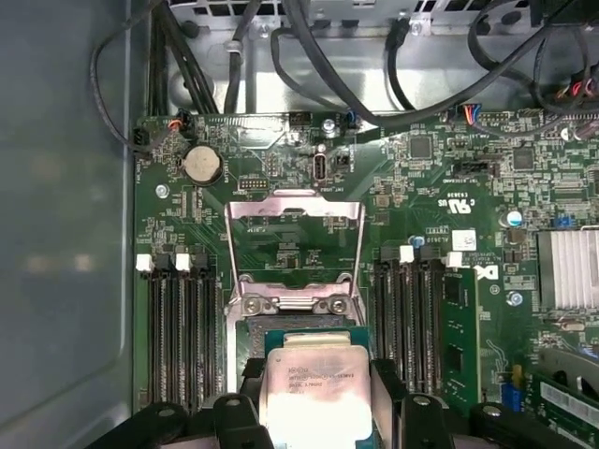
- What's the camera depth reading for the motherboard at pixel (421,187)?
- 8.2 in.
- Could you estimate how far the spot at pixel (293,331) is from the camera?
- 6.3 in.
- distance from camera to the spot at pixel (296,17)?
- 5.7 in.
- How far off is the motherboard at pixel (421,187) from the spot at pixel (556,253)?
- 3.1 in.
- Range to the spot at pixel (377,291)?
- 8.0 in.
